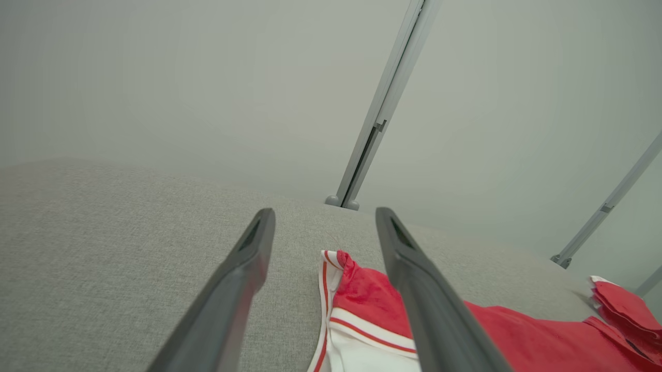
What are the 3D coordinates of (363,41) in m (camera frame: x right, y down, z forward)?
(0.075, -0.376, 0.596)

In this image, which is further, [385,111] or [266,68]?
[385,111]

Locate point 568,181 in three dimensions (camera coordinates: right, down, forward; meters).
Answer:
(0.836, -0.060, 0.861)

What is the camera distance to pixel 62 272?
0.607 feet

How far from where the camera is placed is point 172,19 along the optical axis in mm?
524

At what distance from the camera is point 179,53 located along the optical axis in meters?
0.557

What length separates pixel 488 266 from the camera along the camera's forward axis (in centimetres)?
43.0

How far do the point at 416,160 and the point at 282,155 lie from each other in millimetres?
396

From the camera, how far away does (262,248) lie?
0.087 metres

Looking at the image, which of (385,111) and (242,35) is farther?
(385,111)

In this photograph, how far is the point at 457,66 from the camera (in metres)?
0.649

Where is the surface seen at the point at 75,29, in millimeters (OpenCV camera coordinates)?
(-553, -367, 502)

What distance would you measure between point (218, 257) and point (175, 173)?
0.217 m

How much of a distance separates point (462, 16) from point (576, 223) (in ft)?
3.031

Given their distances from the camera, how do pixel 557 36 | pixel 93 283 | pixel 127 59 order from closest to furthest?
pixel 93 283
pixel 127 59
pixel 557 36

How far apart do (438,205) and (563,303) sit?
471mm

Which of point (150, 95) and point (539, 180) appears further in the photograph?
point (539, 180)

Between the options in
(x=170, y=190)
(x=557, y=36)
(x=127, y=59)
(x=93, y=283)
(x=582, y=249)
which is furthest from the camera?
(x=582, y=249)

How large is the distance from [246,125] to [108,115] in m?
0.330

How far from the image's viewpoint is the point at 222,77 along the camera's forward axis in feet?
1.940

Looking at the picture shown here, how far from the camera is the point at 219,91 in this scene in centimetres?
60.5

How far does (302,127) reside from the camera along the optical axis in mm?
672

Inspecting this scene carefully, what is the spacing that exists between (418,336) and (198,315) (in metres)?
0.057
